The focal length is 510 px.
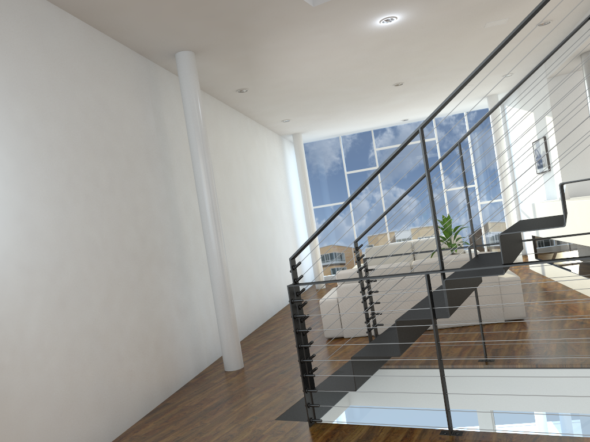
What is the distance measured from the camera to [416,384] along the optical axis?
3.25 m

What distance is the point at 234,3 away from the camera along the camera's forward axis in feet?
10.3

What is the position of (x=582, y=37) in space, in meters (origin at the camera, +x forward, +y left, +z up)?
(4.49, -2.53, 1.73)

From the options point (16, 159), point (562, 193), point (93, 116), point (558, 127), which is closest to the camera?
point (562, 193)

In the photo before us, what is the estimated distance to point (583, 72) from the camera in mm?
4860

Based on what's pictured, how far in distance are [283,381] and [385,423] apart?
592 centimetres

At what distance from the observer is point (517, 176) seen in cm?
784

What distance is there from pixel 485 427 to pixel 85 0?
396 cm

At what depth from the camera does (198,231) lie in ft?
14.0

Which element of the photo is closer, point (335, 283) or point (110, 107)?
point (110, 107)

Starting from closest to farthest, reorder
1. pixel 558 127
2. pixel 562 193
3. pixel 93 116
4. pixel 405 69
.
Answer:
1. pixel 562 193
2. pixel 93 116
3. pixel 405 69
4. pixel 558 127

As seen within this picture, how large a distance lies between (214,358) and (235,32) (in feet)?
8.27

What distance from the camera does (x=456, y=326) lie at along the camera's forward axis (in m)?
4.07

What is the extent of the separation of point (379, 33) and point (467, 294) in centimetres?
240

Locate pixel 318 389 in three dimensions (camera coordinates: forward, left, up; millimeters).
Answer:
(2558, -117, -777)

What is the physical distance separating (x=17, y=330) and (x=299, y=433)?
4.47 feet

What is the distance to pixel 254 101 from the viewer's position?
18.1 ft

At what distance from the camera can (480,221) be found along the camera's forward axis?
27.1ft

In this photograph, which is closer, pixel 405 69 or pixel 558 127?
pixel 405 69

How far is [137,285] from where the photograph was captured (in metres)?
3.22

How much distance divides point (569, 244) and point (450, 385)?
8.00 feet

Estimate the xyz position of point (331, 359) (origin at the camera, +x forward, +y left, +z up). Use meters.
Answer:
(3.70, -0.26, -0.91)

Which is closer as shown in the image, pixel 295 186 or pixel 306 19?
pixel 306 19
